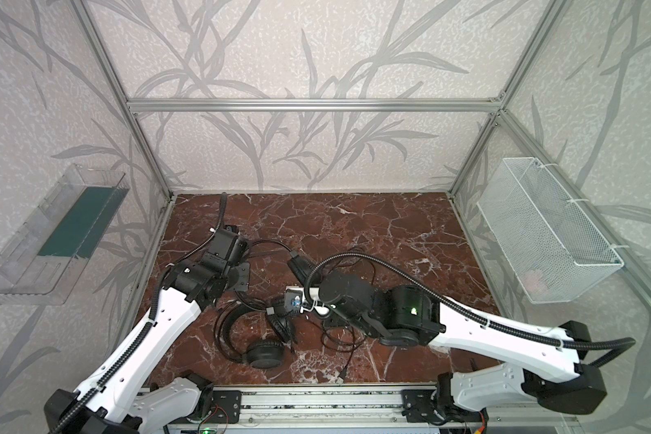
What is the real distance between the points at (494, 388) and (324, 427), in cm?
39.8
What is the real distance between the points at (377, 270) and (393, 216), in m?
0.266
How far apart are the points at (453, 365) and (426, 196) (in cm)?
65.2
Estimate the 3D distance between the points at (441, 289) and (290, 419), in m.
0.593
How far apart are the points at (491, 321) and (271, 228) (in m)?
0.803
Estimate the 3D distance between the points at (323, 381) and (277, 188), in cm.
74.8
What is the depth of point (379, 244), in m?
1.076
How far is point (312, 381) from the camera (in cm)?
79.5
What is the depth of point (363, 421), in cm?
74.1
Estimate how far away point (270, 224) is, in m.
1.133
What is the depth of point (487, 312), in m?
0.436
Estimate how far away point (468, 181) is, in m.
1.190
